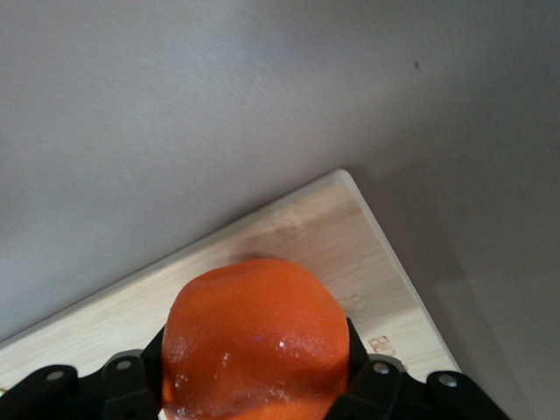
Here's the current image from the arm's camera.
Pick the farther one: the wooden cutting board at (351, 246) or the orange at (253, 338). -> That's the wooden cutting board.
